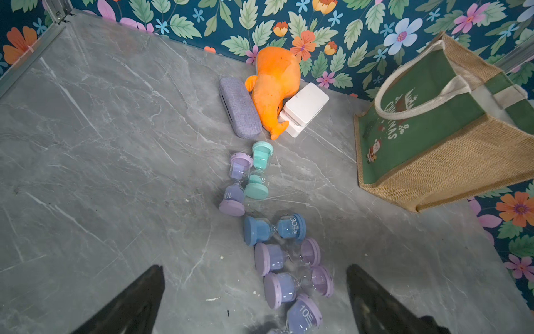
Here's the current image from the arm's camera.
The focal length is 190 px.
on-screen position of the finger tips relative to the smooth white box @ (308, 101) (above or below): below
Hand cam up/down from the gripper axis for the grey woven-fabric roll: up
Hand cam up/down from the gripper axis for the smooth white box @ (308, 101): up
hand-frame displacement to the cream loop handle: right by 31.0cm, up by 6.1cm and forward by 24.9cm
